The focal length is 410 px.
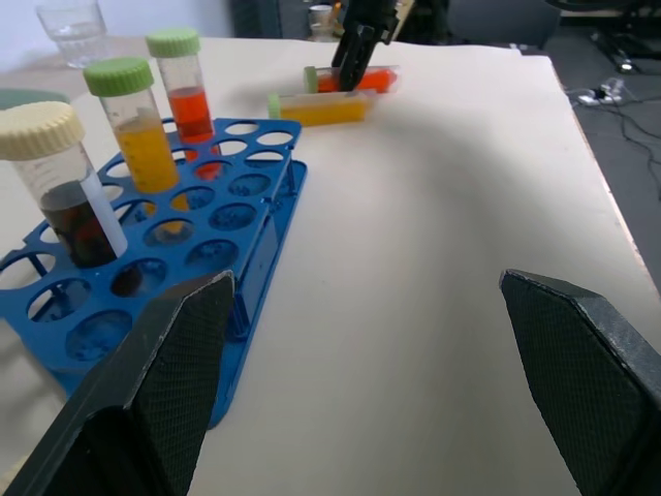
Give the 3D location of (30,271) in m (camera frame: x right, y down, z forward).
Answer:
(-0.193, 0.015, 0.260)

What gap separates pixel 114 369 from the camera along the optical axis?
61 mm

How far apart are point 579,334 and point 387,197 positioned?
0.26 metres

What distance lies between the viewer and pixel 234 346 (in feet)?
0.69

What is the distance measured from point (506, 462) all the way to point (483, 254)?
134 mm

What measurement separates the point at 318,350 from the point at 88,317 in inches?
4.25

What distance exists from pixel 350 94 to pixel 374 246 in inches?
8.82

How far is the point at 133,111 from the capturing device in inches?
8.87

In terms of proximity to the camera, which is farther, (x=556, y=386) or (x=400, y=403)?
(x=400, y=403)

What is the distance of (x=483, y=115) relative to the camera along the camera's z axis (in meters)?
0.43

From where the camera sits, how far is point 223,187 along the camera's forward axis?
256 millimetres

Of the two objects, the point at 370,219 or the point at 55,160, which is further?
the point at 370,219

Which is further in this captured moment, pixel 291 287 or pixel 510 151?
pixel 510 151

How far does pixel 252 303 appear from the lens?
221 millimetres

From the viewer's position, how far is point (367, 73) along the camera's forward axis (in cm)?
46.9

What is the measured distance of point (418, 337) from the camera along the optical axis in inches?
8.42

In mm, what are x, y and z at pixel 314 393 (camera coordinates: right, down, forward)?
(-8, 68, 193)

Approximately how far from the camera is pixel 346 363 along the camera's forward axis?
0.671 ft

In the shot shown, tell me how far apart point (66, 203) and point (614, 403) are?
8.12 inches

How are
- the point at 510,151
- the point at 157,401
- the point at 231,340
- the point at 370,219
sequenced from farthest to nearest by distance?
the point at 510,151, the point at 370,219, the point at 231,340, the point at 157,401

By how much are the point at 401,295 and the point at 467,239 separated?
0.235 ft

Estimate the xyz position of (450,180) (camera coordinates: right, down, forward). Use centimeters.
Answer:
(9.7, -5.6, 33.6)

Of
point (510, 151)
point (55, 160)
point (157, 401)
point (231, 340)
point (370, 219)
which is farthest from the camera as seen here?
point (510, 151)
